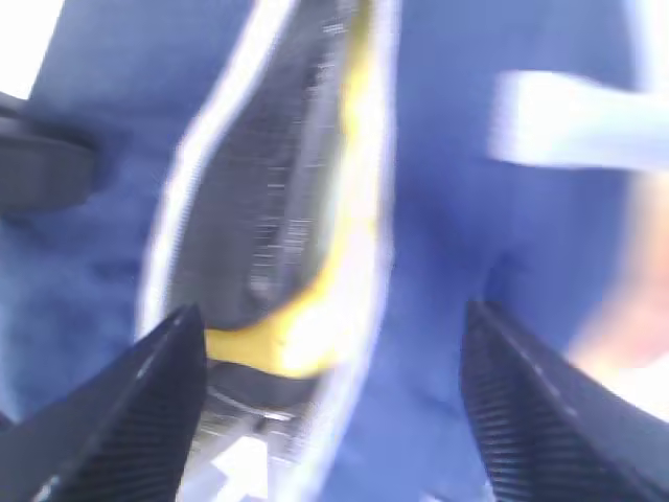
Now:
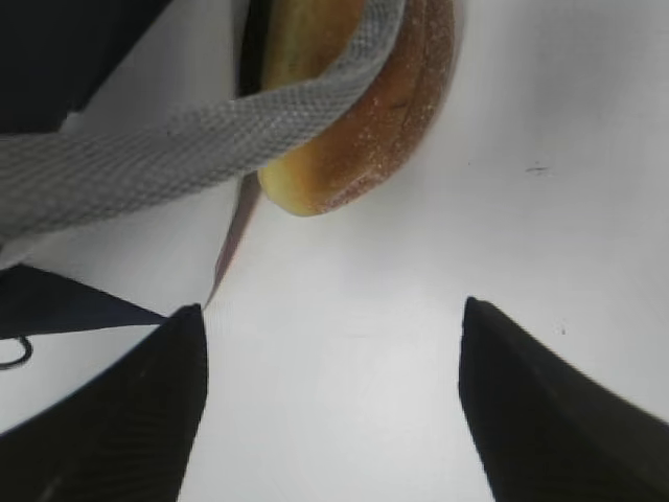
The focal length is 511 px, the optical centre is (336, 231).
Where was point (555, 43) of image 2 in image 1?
out of view
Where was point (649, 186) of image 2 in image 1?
out of view
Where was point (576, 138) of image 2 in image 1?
out of view
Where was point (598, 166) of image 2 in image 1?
out of view
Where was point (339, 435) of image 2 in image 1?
out of view
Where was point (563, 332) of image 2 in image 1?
out of view
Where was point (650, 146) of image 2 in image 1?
out of view
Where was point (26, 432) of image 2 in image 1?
on the gripper
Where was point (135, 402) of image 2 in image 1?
on the gripper
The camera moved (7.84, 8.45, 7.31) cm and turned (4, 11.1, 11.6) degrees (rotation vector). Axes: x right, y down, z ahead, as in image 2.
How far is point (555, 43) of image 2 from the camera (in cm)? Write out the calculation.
Same point in image 1: out of view, so can't triangulate
Depth by eye ≈ 19.6 cm
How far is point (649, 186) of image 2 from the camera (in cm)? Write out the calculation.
Same point in image 1: out of view, so can't triangulate
Depth by eye ≈ 19.0 cm
